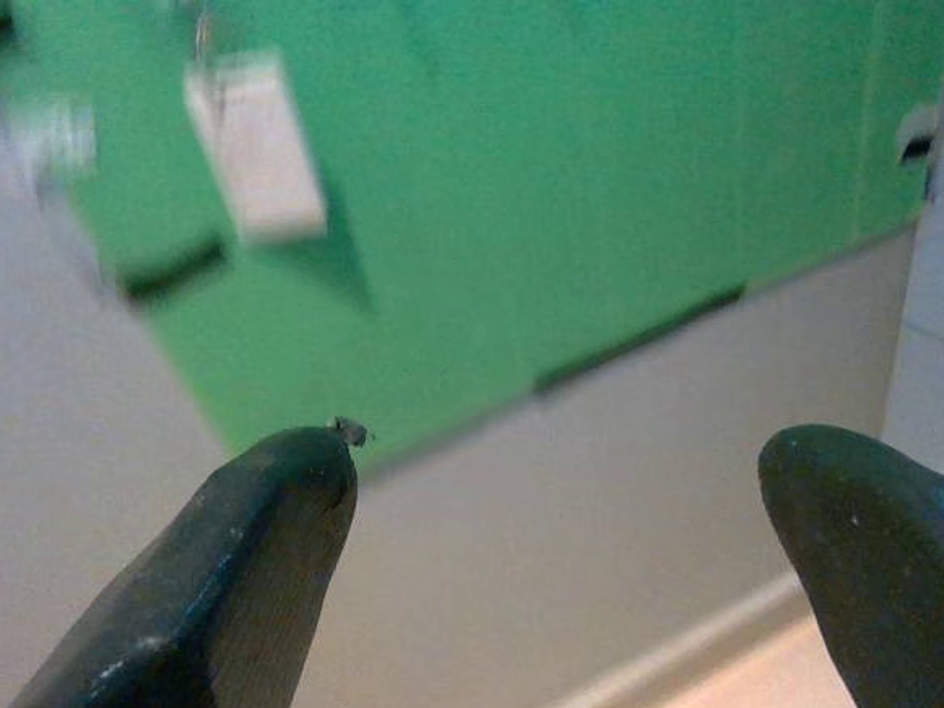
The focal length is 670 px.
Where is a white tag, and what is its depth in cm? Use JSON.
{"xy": [239, 101], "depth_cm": 30.6}
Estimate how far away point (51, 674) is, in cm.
5.8
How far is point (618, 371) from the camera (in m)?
0.504
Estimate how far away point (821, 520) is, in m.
0.085
